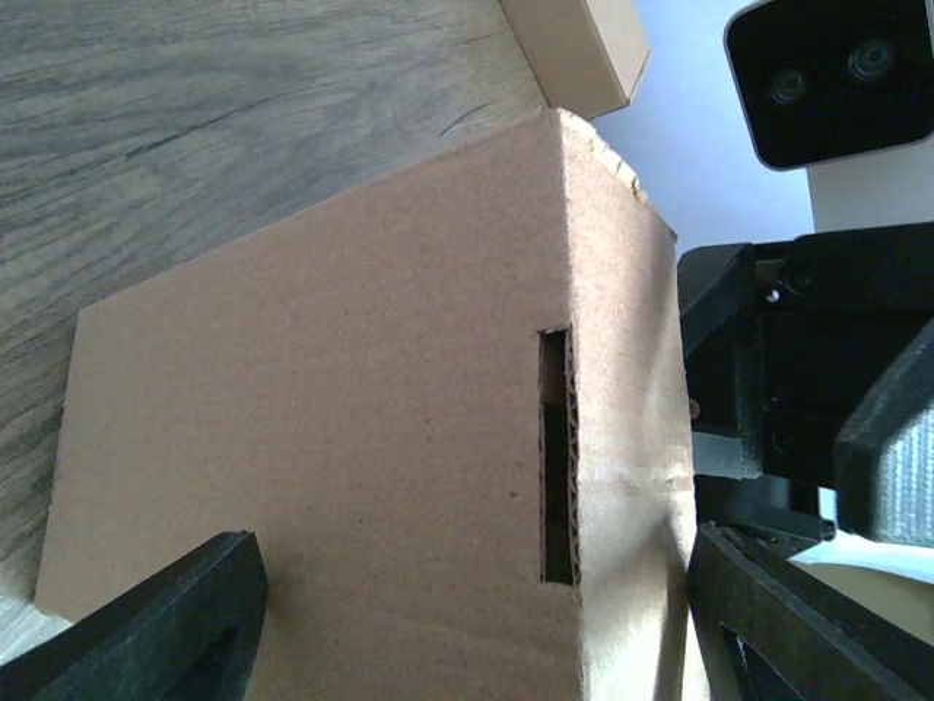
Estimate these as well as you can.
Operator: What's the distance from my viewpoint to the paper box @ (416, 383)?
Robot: That's 3.3 inches.
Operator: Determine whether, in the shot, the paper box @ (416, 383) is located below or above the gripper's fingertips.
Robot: The paper box @ (416, 383) appears above the gripper's fingertips in the shot.
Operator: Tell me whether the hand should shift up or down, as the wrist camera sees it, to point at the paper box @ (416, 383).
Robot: Nudge it up.
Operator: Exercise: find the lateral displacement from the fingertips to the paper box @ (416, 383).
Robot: Just about 0.3 inches to the left.
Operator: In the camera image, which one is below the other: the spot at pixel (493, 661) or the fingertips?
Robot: In the camera image, the spot at pixel (493, 661) is below the fingertips.
